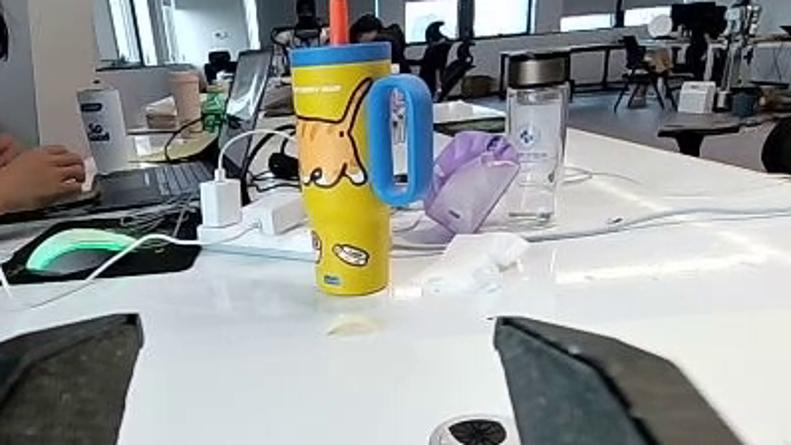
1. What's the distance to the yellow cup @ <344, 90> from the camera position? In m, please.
0.474
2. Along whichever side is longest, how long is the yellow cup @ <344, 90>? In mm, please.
206
